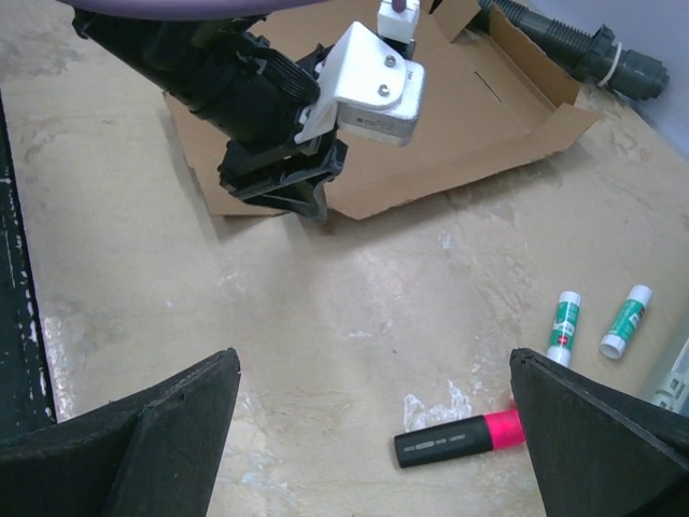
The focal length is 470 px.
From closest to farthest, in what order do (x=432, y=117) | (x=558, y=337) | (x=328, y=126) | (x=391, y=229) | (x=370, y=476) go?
(x=328, y=126) < (x=370, y=476) < (x=558, y=337) < (x=391, y=229) < (x=432, y=117)

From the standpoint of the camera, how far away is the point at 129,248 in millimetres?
437

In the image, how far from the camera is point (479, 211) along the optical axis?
0.482 meters

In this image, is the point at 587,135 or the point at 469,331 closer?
the point at 469,331

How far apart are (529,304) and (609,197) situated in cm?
18.4

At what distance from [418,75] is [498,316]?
0.830ft

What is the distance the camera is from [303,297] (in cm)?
42.1

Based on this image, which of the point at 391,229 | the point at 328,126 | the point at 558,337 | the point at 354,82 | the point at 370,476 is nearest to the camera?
the point at 354,82

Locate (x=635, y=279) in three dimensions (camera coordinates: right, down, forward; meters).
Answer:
(0.295, 0.021, 0.449)

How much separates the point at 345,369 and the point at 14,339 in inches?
10.29

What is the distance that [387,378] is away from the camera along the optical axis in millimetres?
386

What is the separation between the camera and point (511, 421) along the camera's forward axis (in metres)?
0.355

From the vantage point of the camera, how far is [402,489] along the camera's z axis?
0.342 metres

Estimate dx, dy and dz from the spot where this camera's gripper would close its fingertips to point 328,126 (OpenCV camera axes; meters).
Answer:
(-0.018, -0.103, 0.120)

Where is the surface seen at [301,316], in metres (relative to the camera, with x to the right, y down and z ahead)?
(-0.036, 0.050, 0.411)

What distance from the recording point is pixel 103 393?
37.0cm

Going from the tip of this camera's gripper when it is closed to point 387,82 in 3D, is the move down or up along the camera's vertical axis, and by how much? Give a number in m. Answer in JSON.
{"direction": "up", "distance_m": 0.120}

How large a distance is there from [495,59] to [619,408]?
627mm

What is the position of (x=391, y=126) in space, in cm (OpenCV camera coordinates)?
(2.6, -7.2, 25.5)

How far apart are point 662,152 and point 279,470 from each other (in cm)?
56.6

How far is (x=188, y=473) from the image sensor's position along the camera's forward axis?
0.109 m

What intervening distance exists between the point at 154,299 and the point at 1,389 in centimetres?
12.1

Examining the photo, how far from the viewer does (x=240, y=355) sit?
1.281 feet

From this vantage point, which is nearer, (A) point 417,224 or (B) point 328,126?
(B) point 328,126

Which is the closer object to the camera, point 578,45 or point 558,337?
point 558,337

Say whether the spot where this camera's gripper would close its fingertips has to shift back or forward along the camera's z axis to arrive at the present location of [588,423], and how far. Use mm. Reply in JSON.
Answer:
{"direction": "back", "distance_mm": 58}

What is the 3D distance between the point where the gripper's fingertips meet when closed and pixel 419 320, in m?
0.275
